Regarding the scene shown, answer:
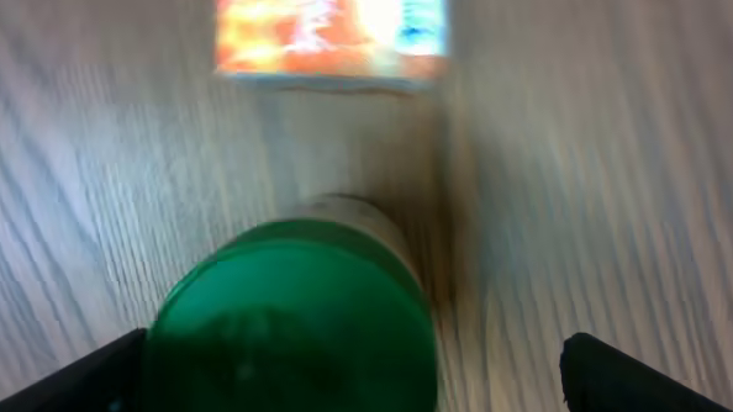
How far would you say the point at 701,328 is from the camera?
0.535ft

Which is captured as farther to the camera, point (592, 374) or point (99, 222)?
point (99, 222)

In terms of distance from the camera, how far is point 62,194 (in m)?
0.17

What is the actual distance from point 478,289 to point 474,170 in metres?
0.05

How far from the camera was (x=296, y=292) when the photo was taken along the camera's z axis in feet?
0.25

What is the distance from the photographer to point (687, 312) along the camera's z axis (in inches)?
6.41

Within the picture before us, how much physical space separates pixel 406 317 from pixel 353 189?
9.3 cm

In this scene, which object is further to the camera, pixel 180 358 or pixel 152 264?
pixel 152 264

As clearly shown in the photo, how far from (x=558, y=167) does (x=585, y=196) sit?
0.02 m

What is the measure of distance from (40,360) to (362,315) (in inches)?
7.47

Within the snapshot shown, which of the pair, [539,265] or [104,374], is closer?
[104,374]

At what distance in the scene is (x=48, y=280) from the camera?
17.9 centimetres

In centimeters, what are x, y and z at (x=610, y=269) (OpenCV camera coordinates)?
(10.1, 2.6, 16.3)

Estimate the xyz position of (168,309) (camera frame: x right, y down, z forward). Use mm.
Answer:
(-38, 20, 77)

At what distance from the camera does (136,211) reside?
0.17 metres

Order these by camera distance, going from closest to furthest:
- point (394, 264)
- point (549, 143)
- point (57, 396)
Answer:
1. point (57, 396)
2. point (394, 264)
3. point (549, 143)

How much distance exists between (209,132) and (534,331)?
160mm

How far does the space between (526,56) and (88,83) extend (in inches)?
7.06

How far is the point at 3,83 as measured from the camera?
0.17m

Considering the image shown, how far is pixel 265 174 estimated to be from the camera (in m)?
0.17

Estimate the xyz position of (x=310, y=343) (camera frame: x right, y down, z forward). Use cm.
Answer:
(-1.1, 2.6, 7.7)

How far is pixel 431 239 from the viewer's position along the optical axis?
0.545ft

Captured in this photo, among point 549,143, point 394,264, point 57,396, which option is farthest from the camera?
point 549,143
